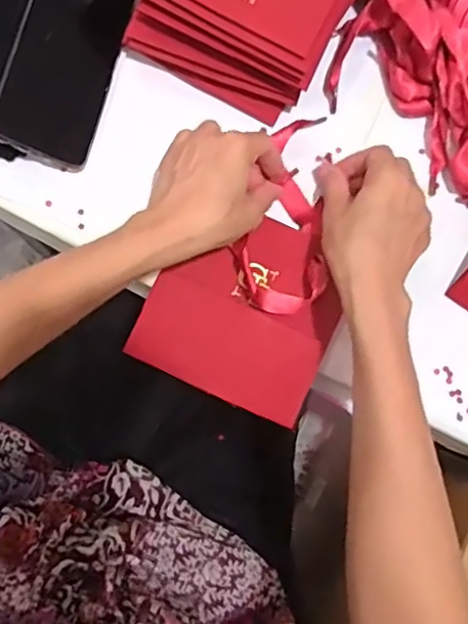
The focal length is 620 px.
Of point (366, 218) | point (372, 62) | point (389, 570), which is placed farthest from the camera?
point (372, 62)

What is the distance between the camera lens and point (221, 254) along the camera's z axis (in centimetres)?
46.9

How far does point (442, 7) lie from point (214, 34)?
186 mm

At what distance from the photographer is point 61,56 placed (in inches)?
19.25

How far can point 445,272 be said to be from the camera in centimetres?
50.5

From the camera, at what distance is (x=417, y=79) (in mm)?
489

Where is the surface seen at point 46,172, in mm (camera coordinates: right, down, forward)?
(-147, -110, 470)

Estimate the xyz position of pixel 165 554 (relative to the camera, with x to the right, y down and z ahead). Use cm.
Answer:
(-5.9, 20.3, 53.8)

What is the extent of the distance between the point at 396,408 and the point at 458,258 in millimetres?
174

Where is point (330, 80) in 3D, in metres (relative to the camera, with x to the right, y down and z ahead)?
(0.078, -0.188, 0.492)

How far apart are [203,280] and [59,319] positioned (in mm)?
136

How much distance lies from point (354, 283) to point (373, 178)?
0.080 m

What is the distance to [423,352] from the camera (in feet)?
1.636

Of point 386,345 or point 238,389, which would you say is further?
point 238,389

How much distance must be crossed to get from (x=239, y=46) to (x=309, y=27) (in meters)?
0.054

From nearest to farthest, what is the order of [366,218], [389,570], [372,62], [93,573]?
[389,570], [366,218], [93,573], [372,62]

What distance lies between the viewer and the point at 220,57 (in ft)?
1.538

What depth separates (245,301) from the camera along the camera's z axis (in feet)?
1.550

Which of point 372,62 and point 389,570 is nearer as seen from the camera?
point 389,570

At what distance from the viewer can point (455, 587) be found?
0.356m

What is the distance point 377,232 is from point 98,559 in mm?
312

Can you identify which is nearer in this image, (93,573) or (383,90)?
(93,573)

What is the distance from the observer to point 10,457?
53.4cm
